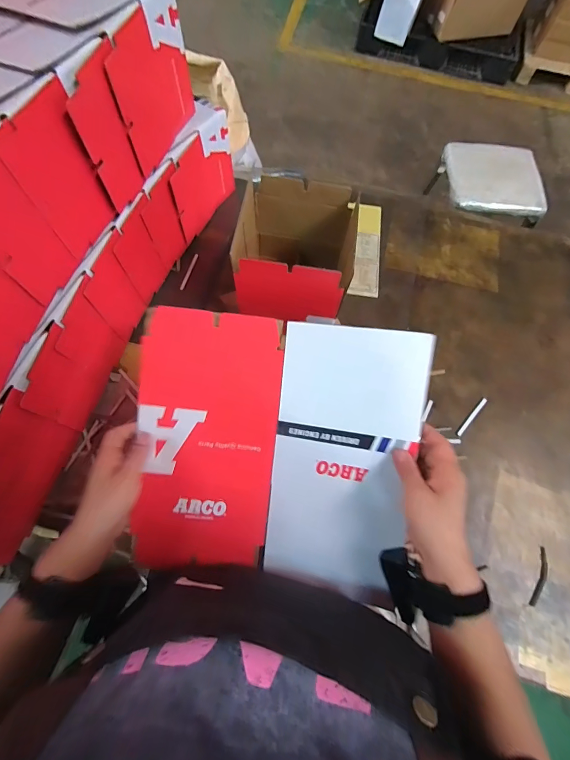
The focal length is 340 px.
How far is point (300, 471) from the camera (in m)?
0.406
